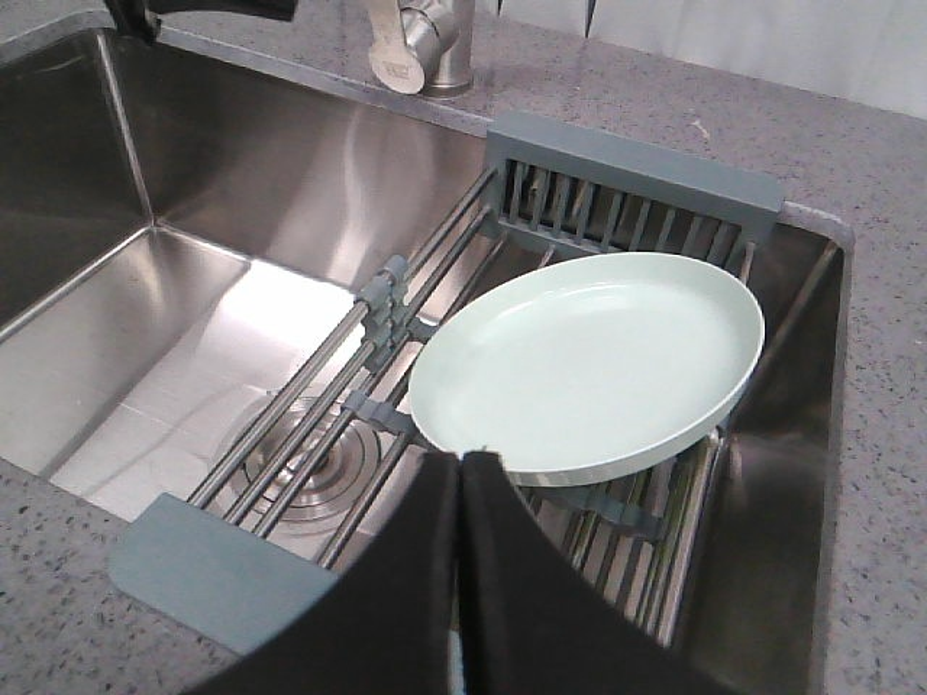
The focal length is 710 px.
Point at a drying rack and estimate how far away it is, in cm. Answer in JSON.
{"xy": [561, 191], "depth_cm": 48.7}
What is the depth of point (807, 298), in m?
0.429
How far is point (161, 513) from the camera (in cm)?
25.3
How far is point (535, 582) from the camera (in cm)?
7.8
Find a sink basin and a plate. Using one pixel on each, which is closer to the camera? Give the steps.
Sink basin: at (200, 209), depth: about 65.3 cm
Plate: at (594, 365), depth: about 38.5 cm
Comparison: 38.5 < 65.3
Closer to the camera: plate
